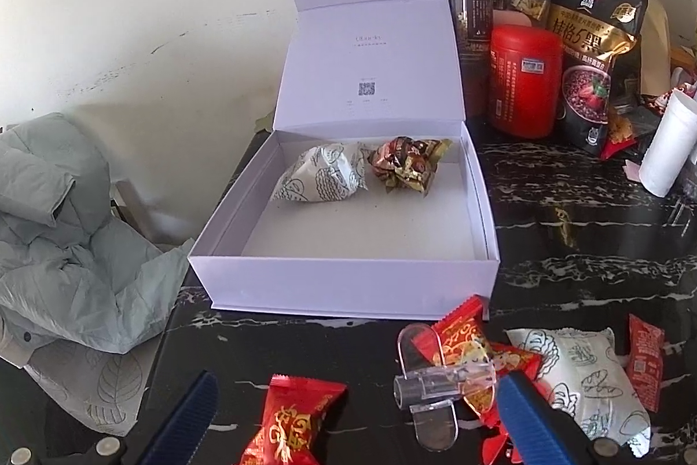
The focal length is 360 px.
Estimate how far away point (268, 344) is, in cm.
25.6
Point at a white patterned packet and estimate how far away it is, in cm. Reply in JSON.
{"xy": [321, 174], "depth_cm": 34.3}
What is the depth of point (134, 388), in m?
0.532
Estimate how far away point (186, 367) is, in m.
0.248
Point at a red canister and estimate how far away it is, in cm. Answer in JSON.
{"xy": [524, 82], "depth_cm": 37.6}
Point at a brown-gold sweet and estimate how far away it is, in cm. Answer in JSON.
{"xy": [408, 163], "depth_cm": 32.5}
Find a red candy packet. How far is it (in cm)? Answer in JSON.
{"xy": [289, 429], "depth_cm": 18.1}
